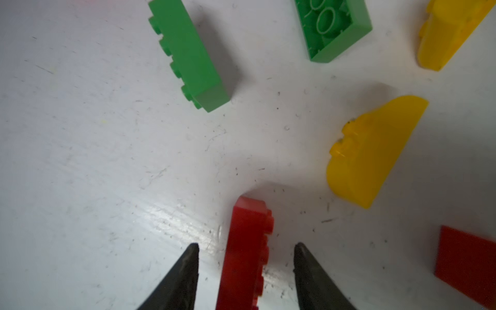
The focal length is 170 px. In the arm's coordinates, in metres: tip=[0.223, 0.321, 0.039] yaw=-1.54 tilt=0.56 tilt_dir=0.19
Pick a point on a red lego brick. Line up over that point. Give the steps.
Red lego brick: pixel (252, 220)
Where the gripper would land: (247, 252)
Gap right in the picture: about 0.003 m
Gap up in the picture: about 0.018 m
Picture right, in the arm's axes = (cos(yaw), sin(yaw)) = (cos(-1.54), sin(-1.54)) = (0.031, -1.000)
Picture up, in the arm's axes = (-sin(yaw), cos(yaw)) = (1.000, 0.031)
Move = gap right * picture right + gap up * picture up = 0.003 * (0.031, -1.000) + 0.018 * (1.000, 0.031) = (0.018, -0.002) m
Goal = tip + move = (0.223, 0.321) + (0.018, -0.002) = (0.241, 0.319) m
Length of the move = sqrt(0.018^2 + (-0.002)^2) = 0.018 m
Already lined up (within 0.02 m)? 0.018 < 0.02, so yes
